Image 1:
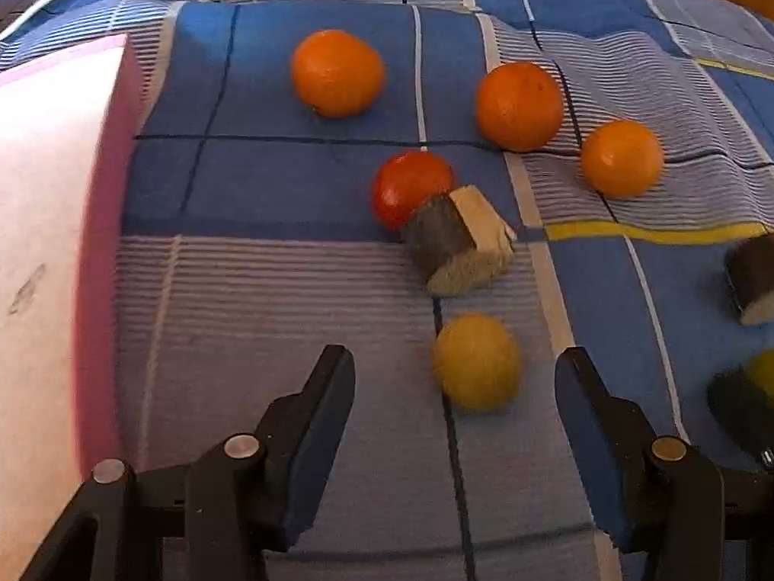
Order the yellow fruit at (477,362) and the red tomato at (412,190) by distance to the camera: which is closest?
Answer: yellow fruit
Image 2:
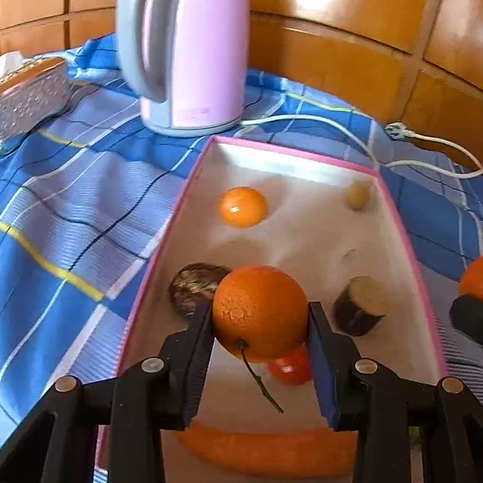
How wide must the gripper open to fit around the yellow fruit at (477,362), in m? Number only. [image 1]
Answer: 0.025
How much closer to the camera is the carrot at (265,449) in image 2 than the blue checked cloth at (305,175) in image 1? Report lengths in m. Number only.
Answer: 0.067
